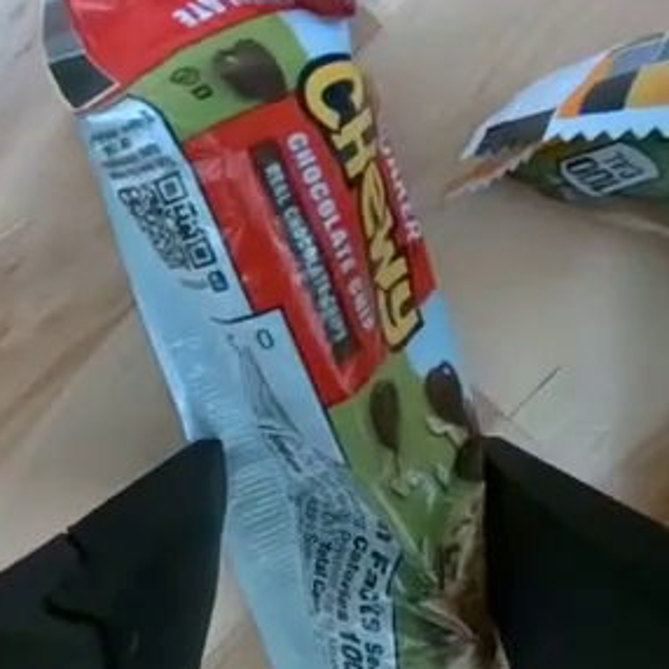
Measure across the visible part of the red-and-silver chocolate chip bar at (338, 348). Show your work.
True span ≈ 3.5 cm
Edge pixels: (169, 387), (448, 324)
Apparent span = √((448 − 169)² + (387 − 324)²) = 286 px
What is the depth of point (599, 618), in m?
0.070
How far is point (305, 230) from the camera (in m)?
0.082
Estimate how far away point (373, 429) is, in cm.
8.7
